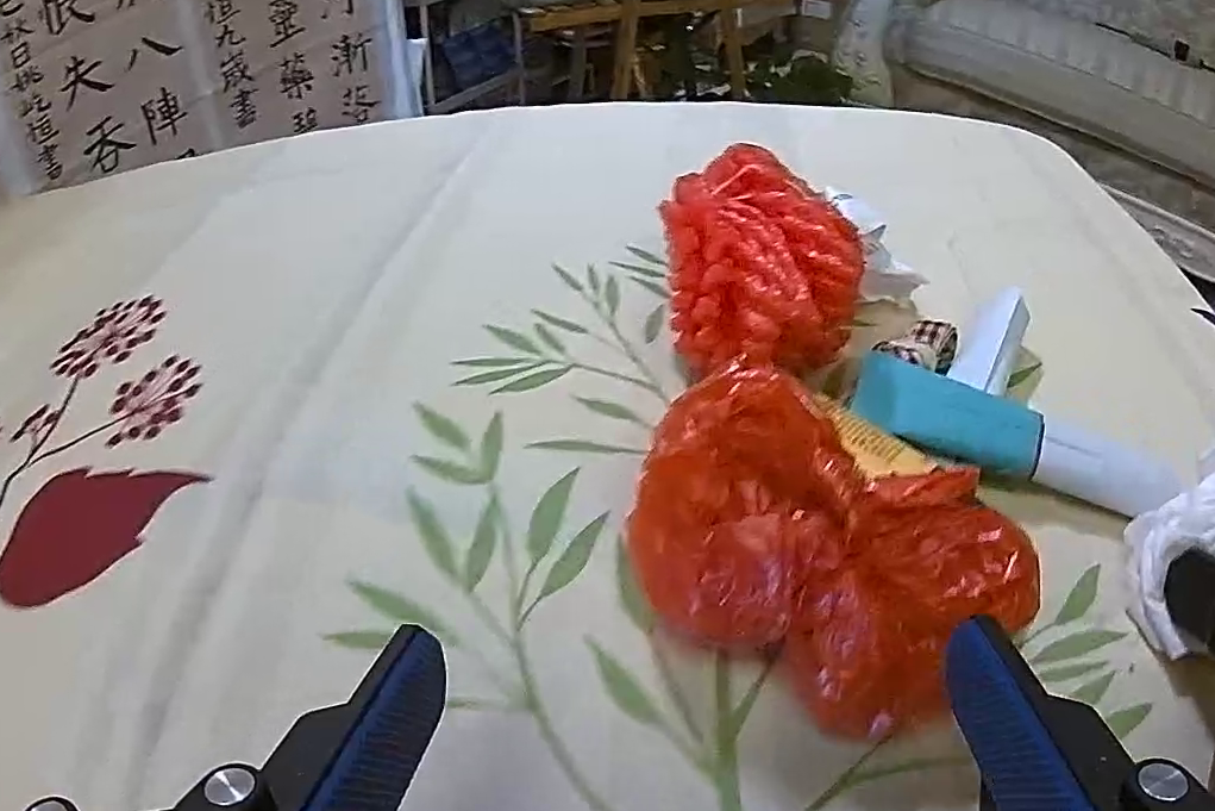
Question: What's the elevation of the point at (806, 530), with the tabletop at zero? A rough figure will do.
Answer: 4 centimetres.

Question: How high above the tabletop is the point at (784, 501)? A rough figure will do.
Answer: 4 centimetres.

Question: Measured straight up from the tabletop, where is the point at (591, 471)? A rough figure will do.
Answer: 0 centimetres.

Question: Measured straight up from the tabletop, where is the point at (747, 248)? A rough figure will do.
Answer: 4 centimetres.

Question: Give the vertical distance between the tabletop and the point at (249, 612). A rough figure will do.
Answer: 0 centimetres.

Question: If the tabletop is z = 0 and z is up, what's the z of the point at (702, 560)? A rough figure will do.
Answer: 3 centimetres.

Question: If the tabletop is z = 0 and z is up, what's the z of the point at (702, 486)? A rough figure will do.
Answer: 4 centimetres.

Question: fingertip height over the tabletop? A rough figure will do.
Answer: 2 centimetres.

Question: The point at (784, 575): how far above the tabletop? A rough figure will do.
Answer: 3 centimetres.

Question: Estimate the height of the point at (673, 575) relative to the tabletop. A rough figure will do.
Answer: 2 centimetres.

